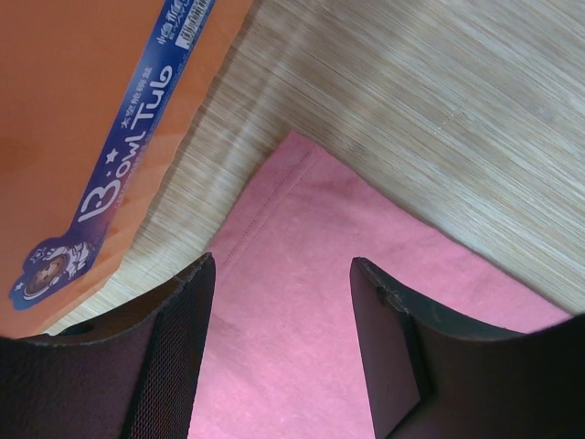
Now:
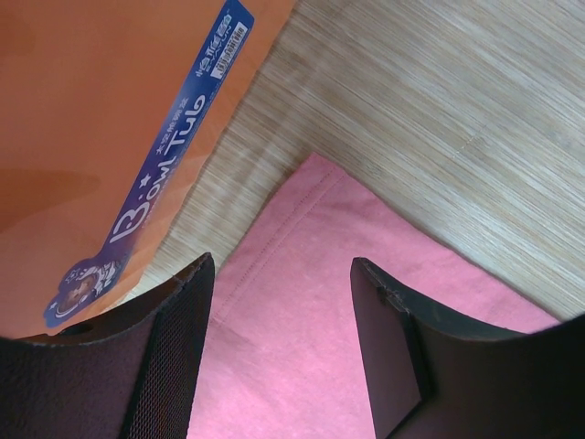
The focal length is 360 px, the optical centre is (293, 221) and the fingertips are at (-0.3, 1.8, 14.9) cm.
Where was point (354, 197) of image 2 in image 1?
[335, 175]
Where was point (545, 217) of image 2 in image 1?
[528, 193]
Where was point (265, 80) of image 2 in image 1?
[242, 58]
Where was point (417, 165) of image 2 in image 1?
[398, 143]
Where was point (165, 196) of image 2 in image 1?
[138, 174]
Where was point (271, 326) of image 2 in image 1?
[256, 311]
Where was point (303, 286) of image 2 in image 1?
[286, 269]
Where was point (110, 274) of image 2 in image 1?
[83, 256]
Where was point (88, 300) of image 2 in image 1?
[60, 283]
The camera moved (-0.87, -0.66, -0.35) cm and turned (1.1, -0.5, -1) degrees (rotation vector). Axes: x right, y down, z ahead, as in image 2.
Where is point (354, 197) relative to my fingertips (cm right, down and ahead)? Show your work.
Same point in image 1: (335, 175)
Lens distortion: small
With the camera's turn undone = (335, 175) rotated by (-1.1, 0.5, 1) degrees = (339, 183)
Shift in x = 339 - 354 = -15 px
Pixels from centre = 339 - 293 = 46 px
Depth = (focal length · move right - pixels from centre · move ahead) / shift = (360 · (-0.87) - 46 · (-0.35)) / (-15) = (-313.2 - (-16.1)) / (-15) = -297.1 / (-15) = 19.8 cm
Right of the camera = (x - centre x) · depth / focal length = (354 - 293) · 19.8 / 360 = 3.4 cm
Down from the camera = (y - centre y) · depth / focal length = (197 - 221) · 19.8 / 360 = -1.3 cm
Offset = (right, down, depth) - fingertips = (3.4, -1.3, 19.8) - (-0.3, 1.8, 14.9) = (3.7, -3.1, 4.9) cm
Between the fingers? no
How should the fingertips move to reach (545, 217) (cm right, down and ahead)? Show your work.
Same point in image 1: (528, 193)
Lens distortion: small
With the camera's turn undone = (528, 193) rotated by (-1.1, 0.5, 1) degrees = (533, 204)
Shift in y = 204 - 217 = -13 px
Pixels from centre = 204 - 221 = -17 px
Depth = (focal length · move down - pixels from centre · move ahead) / shift = (360 · (-0.66) - (-17) · (-0.35)) / (-13) = (-237.6 - 5.95) / (-13) = -243.55 / (-13) = 18.7 cm
Right of the camera = (x - centre x) · depth / focal length = (545 - 293) · 18.7 / 360 = 13.1 cm
Down from the camera = (y - centre y) · depth / focal length = (217 - 221) · 18.7 / 360 = -0.2 cm
Offset = (right, down, depth) - fingertips = (13.1, -0.2, 18.7) - (-0.3, 1.8, 14.9) = (13.4, -2.0, 3.8) cm
Between the fingers? no
